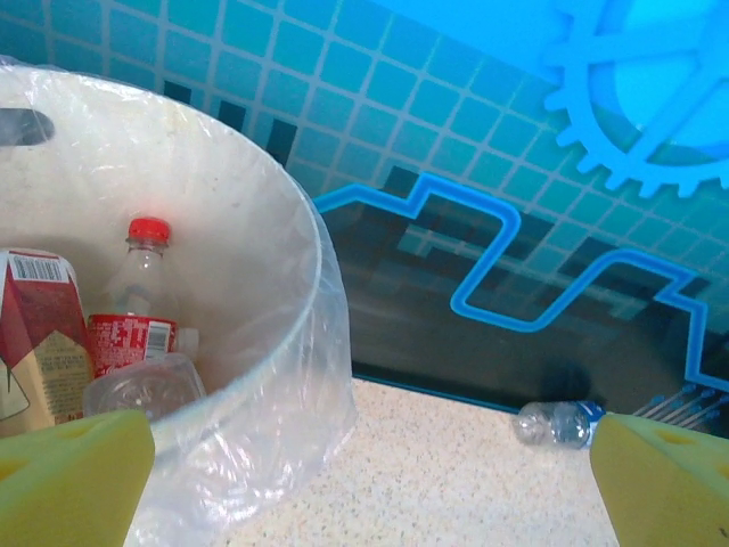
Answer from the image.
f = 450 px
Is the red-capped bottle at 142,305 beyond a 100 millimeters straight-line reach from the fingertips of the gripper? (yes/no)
Yes
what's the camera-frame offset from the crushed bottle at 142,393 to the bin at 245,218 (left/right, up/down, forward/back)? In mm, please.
Right: 26 millimeters, up: 105 millimeters, forward: 104 millimeters
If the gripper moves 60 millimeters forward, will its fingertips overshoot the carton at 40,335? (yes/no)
No
